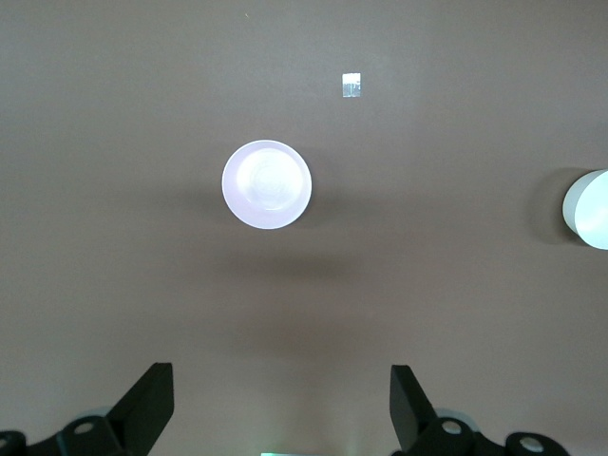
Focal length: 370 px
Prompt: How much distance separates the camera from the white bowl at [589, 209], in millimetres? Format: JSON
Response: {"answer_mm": 512}

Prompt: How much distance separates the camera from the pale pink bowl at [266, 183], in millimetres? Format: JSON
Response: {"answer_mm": 536}

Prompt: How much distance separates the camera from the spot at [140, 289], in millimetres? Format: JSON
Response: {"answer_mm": 585}

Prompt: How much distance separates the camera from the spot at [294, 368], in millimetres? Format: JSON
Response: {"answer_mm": 632}

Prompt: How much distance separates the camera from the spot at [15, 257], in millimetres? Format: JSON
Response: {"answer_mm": 567}

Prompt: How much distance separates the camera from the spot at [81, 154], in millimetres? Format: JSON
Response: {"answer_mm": 521}

